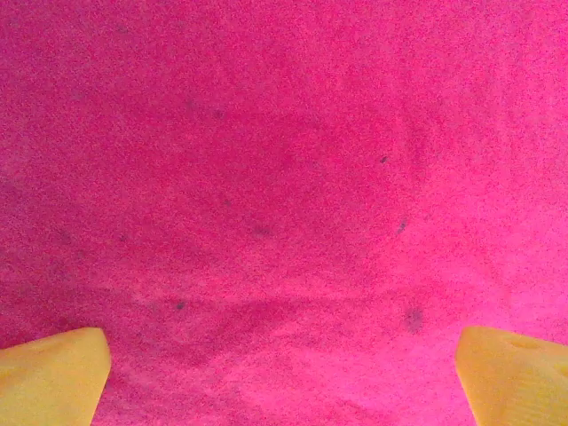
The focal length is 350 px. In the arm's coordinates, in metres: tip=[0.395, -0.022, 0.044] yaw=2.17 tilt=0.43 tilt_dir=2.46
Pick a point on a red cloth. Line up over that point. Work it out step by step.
Red cloth: at (282, 193)
Going straight down, the gripper lands at: (253, 303)
Gap right in the image: about 0.011 m
Gap up in the image: about 0.035 m
Image right, in the arm's axes = (cos(yaw), sin(yaw)) = (cos(2.17), sin(2.17)) = (-0.564, 0.826)
Image up, in the arm's axes = (-sin(yaw), cos(yaw)) = (-0.826, -0.564)
Move = gap right * image right + gap up * image up = 0.011 * (-0.564, 0.826) + 0.035 * (-0.826, -0.564) = (-0.035, -0.011) m
New position = tip + move = (0.395, -0.022) + (-0.035, -0.011) = (0.360, -0.033) m
Length of the move = sqrt((-0.035)^2 + (-0.011)^2) = 0.037 m
Already lined up (within 0.02 m)? 0.037 >= 0.02, so no
